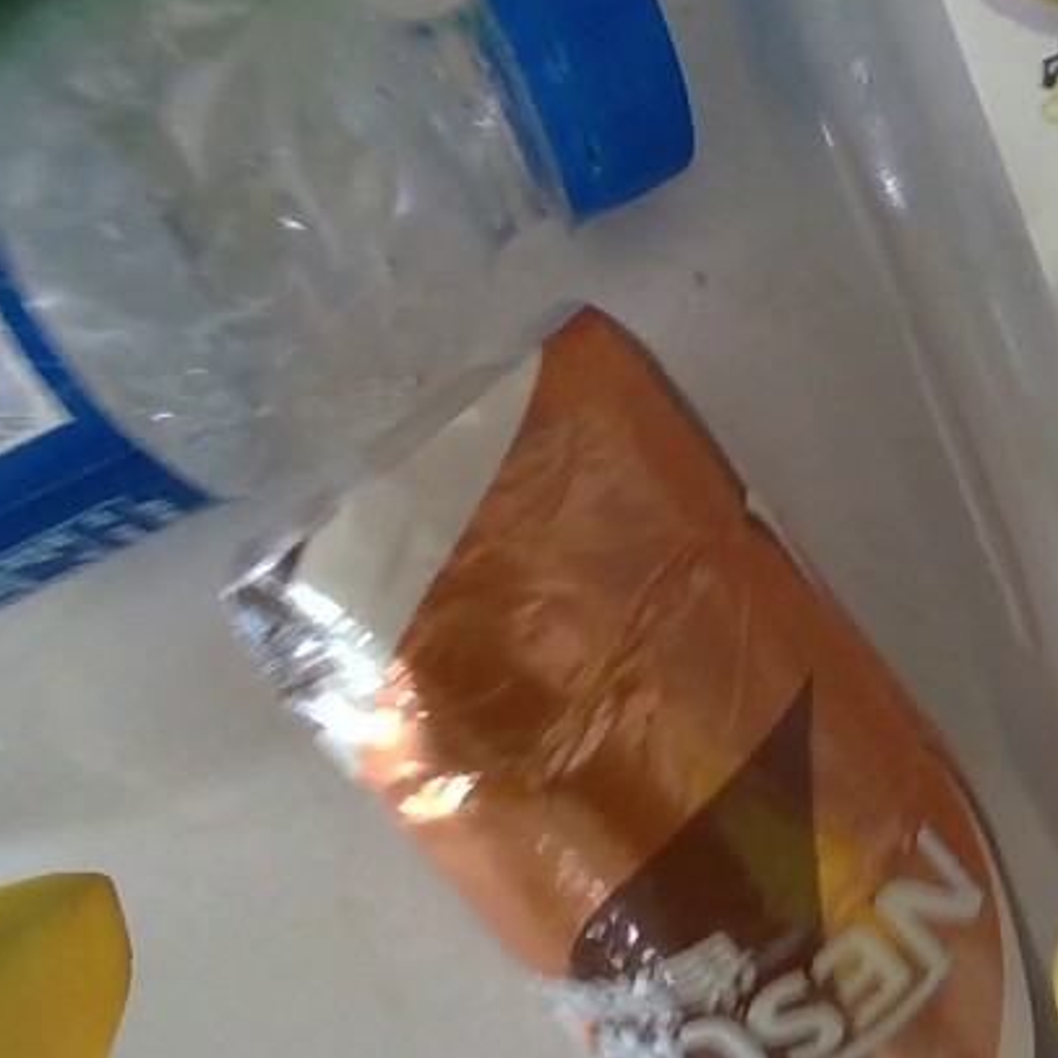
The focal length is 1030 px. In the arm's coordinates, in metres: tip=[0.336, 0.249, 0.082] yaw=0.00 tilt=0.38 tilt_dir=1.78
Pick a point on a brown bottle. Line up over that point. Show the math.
Brown bottle: pixel (663, 824)
Spot straight below the gripper: (596, 912)
Offset right in the picture ≈ 0.006 m
Offset up in the picture ≈ 0.009 m
Picture right, in the arm's axes = (cos(yaw), sin(yaw)) = (cos(0.00), sin(0.00)) = (1.000, 0.000)
Picture up, in the arm's axes = (-sin(yaw), cos(yaw)) = (0.000, 1.000)
Move = offset right × picture right + offset up × picture up = 0.006 × (1.000, 0.000) + 0.009 × (0.000, 1.000) = (0.006, 0.009) m
Target = tip + move = (0.336, 0.249) + (0.006, 0.009) = (0.342, 0.258) m
Distance to move = √(0.006² + 0.009²) = 0.011 m
Lined up before moving (within 0.02 m)? 0.011 < 0.02, so yes
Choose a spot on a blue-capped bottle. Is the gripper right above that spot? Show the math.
Blue-capped bottle: pixel (220, 277)
Spot straight below the gripper: (596, 912)
Offset right in the picture ≈ -0.041 m
Offset up in the picture ≈ 0.062 m
Picture right, in the arm's axes = (cos(yaw), sin(yaw)) = (cos(0.00), sin(0.00)) = (1.000, 0.000)
Picture up, in the arm's axes = (-sin(yaw), cos(yaw)) = (0.000, 1.000)
Move = offset right × picture right + offset up × picture up = -0.041 × (1.000, 0.000) + 0.062 × (0.000, 1.000) = (-0.041, 0.062) m
Target = tip + move = (0.336, 0.249) + (-0.041, 0.062) = (0.295, 0.311) m
Distance to move = √((-0.041)² + 0.062²) = 0.074 m
Lined up (within 0.02 m)? 0.074 ≥ 0.02, so no
